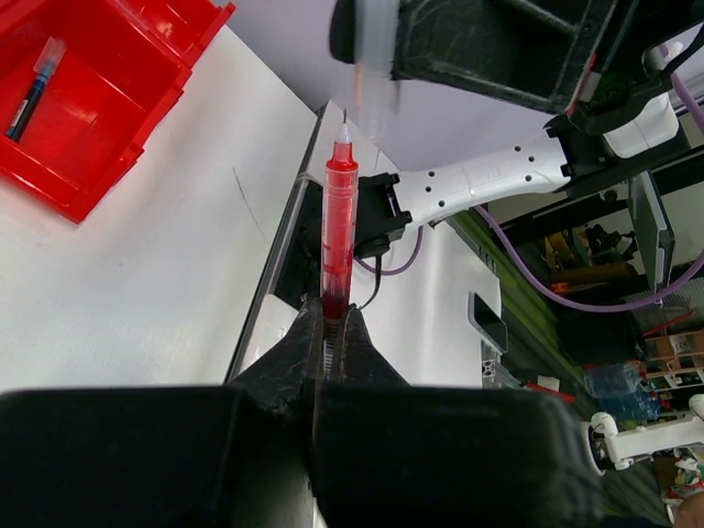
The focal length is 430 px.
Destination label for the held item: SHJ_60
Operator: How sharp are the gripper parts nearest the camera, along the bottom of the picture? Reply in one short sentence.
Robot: They are dark and blurry.
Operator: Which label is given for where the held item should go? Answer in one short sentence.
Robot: The held item should go to SHJ_60.
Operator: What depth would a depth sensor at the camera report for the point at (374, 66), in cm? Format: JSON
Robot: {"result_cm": 9.3}
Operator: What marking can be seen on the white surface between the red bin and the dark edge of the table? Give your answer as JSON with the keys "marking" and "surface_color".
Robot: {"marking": "thin dark line or scratch", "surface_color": "white"}
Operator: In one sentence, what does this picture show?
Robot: A dark gripper holds a red pen upright above a white work surface, with a red bin holding another pen to the left and a white and black robot arm and a cluttered room to the right.
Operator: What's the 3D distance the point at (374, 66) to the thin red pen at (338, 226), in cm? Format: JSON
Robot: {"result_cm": 4.7}
